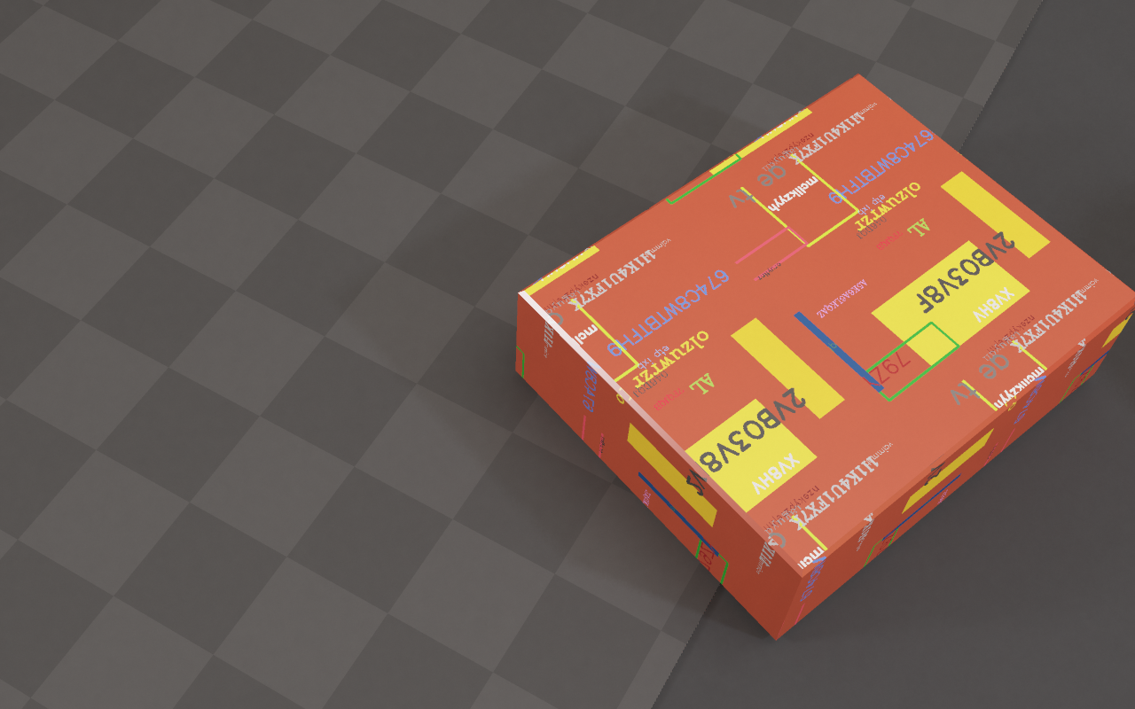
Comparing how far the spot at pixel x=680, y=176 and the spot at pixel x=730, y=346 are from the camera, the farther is the spot at pixel x=680, y=176.
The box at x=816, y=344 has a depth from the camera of 25.8 cm.
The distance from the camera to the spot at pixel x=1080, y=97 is 33.4 cm.
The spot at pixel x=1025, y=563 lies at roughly 26.7 cm from the camera.
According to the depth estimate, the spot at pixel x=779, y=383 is 25.3 cm from the camera.
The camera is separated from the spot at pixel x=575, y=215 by 30.7 cm.
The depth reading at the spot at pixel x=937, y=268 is 26.9 cm.
